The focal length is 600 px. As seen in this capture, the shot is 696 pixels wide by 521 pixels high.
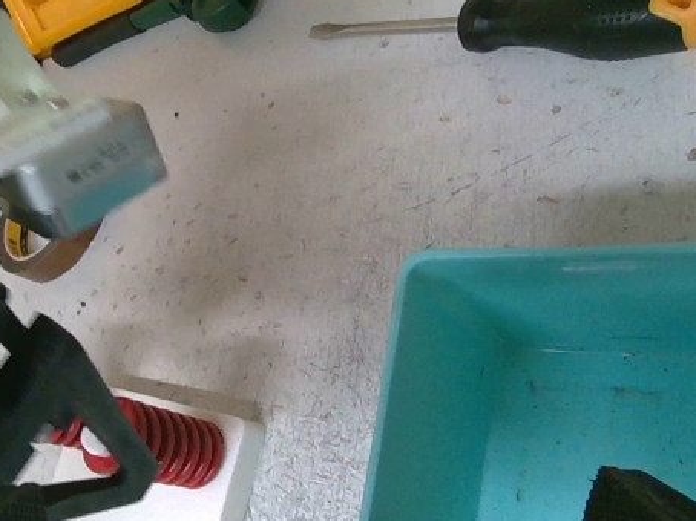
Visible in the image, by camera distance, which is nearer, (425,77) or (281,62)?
(425,77)

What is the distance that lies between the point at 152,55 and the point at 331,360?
0.286 m

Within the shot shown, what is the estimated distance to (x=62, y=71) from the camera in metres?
0.489

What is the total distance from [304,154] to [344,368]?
0.119 m

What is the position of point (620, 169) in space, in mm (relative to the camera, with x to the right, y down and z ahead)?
(99, -33, 227)

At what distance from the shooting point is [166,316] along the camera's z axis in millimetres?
317

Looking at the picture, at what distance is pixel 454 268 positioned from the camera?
0.551 ft

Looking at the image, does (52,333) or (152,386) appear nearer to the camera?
(52,333)

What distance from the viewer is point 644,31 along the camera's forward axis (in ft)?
0.721

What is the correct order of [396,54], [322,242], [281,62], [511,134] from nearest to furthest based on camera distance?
[511,134]
[322,242]
[396,54]
[281,62]

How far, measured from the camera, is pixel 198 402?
28.3 centimetres

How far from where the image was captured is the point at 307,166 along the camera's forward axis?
0.307m

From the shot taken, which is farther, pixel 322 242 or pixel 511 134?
pixel 322 242

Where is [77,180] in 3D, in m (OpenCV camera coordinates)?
(-0.078, -0.023, 0.168)

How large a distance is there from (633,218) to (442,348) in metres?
0.089

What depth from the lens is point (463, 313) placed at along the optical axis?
190mm

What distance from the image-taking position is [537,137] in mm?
249

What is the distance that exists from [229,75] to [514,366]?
253 mm

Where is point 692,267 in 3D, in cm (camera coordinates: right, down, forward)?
(7.7, 0.2, 14.0)

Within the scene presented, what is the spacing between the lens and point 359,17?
329 millimetres

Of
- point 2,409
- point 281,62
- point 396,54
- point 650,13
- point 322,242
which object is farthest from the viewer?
point 281,62

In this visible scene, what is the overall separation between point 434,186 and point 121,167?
137 millimetres

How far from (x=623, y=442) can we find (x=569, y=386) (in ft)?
0.077
